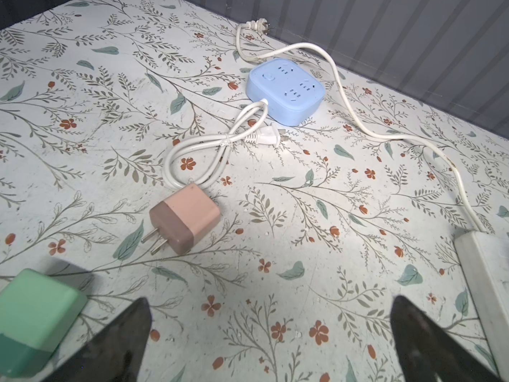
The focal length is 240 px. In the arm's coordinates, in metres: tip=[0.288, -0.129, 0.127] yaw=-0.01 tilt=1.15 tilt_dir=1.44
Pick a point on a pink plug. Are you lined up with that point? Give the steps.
Pink plug: at (186, 218)
Going straight down, the gripper lands at: (227, 345)
Error right in the picture ≈ -0.045 m
Error up in the picture ≈ 0.081 m
Picture right, in the arm's axes = (cos(yaw), sin(yaw)) = (cos(-0.01), sin(-0.01)) = (1.000, -0.010)
Picture up, in the arm's axes = (-sin(yaw), cos(yaw)) = (0.010, 1.000)
Move = error right * picture right + error up * picture up = -0.045 * (1.000, -0.010) + 0.081 * (0.010, 1.000) = (-0.044, 0.081) m
Goal = tip + move = (0.288, -0.129) + (-0.044, 0.081) = (0.244, -0.048) m
Distance to move = sqrt((-0.044)^2 + 0.081^2) = 0.092 m
Lined up (within 0.02 m)? 0.092 >= 0.02, so no
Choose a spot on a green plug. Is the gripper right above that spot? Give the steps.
Green plug: at (19, 322)
Going straight down, the gripper lands at: (227, 345)
Error right in the picture ≈ -0.126 m
Error up in the picture ≈ 0.007 m
Picture right, in the arm's axes = (cos(yaw), sin(yaw)) = (cos(-0.01), sin(-0.01)) = (1.000, -0.010)
Picture up, in the arm's axes = (-sin(yaw), cos(yaw)) = (0.010, 1.000)
Move = error right * picture right + error up * picture up = -0.126 * (1.000, -0.010) + 0.007 * (0.010, 1.000) = (-0.126, 0.008) m
Goal = tip + move = (0.288, -0.129) + (-0.126, 0.008) = (0.162, -0.121) m
Distance to move = sqrt((-0.126)^2 + 0.008^2) = 0.126 m
Lined up (within 0.02 m)? 0.126 >= 0.02, so no
